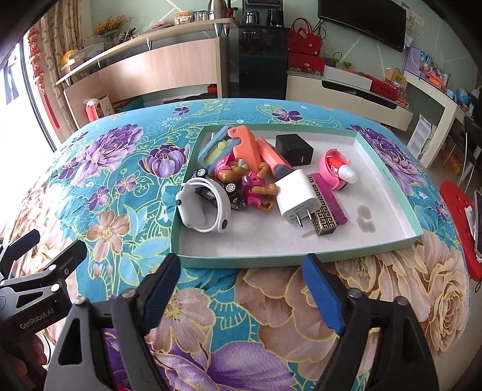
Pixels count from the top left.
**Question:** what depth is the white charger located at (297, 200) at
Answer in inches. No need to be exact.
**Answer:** Roughly 7 in.

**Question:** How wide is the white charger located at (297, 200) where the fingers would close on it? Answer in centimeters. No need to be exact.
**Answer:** That'd be about 4 cm.

